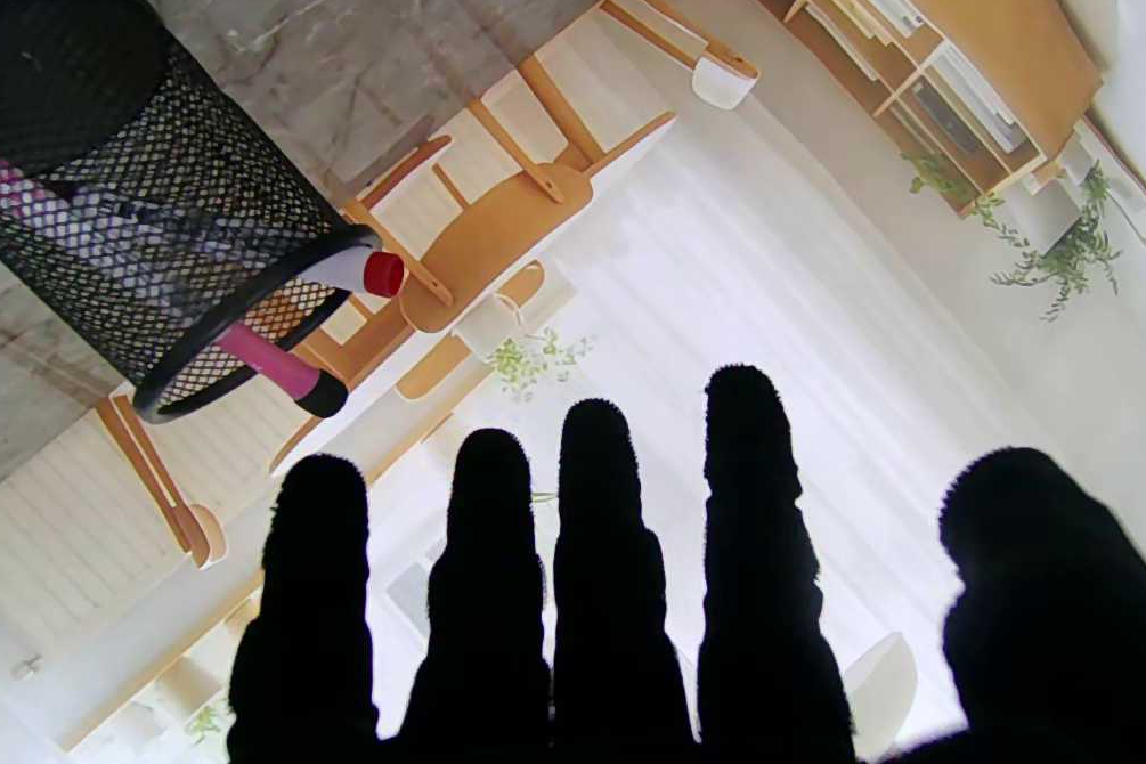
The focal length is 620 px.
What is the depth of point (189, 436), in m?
0.46
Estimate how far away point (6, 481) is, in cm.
43.5
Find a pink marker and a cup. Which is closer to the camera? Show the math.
Pink marker: pixel (261, 358), depth ≈ 22.1 cm
Cup: pixel (132, 189), depth ≈ 18.0 cm
Comparison: 18.0 < 22.1
Answer: cup
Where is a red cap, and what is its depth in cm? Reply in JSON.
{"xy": [385, 275], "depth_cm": 19.0}
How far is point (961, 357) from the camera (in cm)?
51.6
